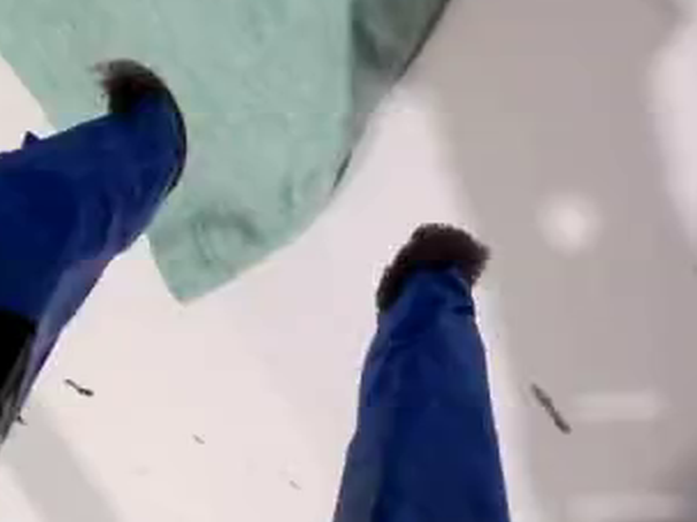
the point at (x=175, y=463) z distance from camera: 36 cm
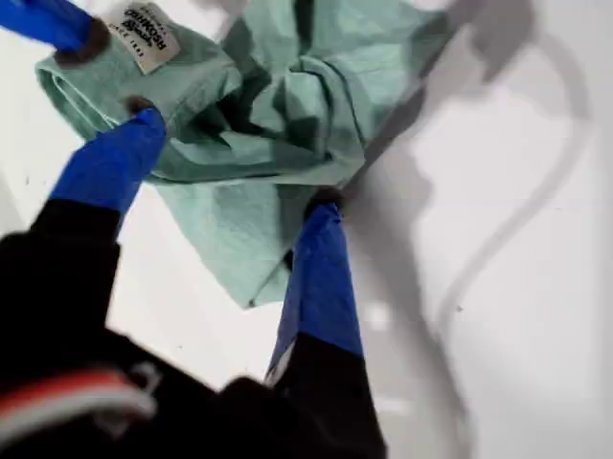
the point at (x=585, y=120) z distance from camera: 23 cm
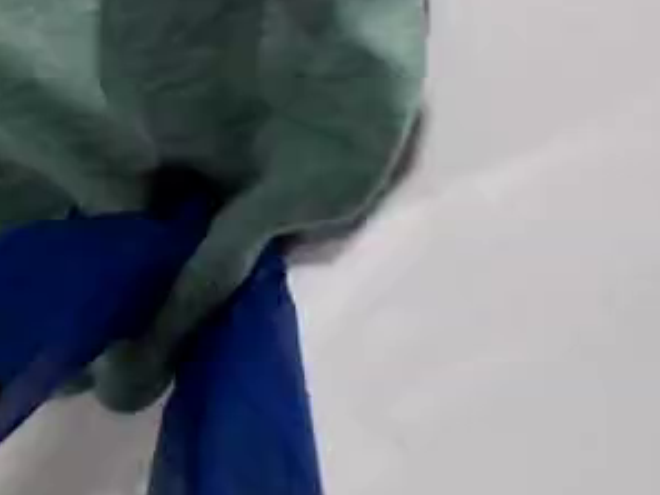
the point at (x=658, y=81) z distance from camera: 16 cm
